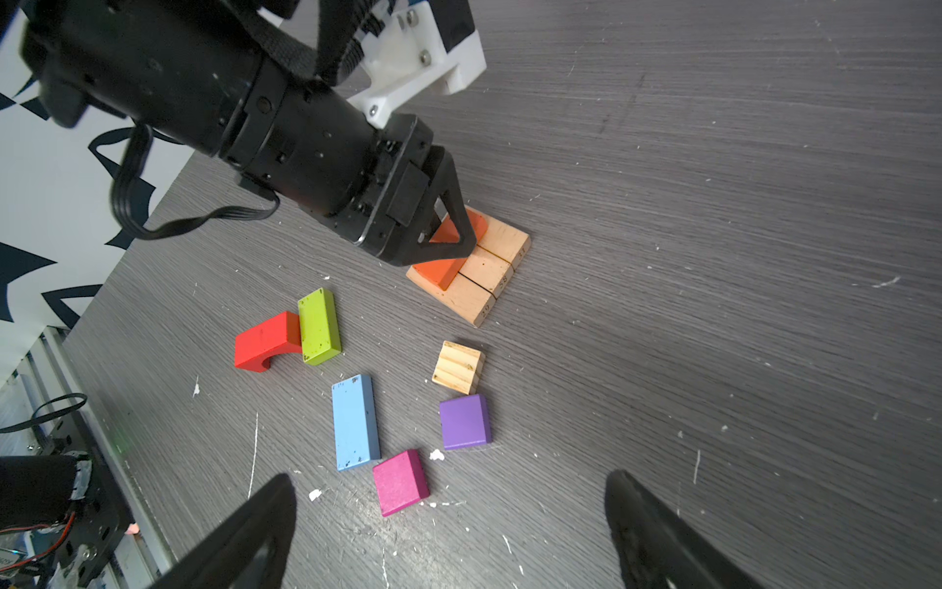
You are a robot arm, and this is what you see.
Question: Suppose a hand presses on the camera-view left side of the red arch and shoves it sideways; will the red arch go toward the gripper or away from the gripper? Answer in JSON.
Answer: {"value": "toward the gripper"}

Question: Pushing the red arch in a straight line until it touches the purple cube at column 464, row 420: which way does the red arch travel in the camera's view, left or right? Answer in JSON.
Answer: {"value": "right"}

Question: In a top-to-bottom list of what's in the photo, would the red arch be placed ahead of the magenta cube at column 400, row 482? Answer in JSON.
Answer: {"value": "yes"}

